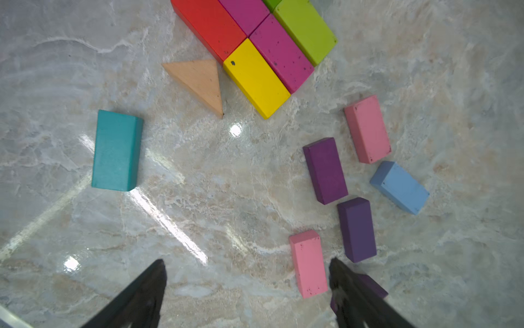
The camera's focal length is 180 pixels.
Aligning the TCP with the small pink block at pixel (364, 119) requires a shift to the right.
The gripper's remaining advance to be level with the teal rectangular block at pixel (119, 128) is 3.3 inches.
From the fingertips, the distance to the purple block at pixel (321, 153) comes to 5.0 inches.
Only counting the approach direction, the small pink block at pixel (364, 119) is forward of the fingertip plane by 4.9 inches.
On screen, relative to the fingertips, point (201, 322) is lower.
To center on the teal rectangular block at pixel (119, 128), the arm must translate left.
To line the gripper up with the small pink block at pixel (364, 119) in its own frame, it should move 4.5 inches right and 1.7 inches up.
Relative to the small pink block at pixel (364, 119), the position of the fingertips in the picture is lower.
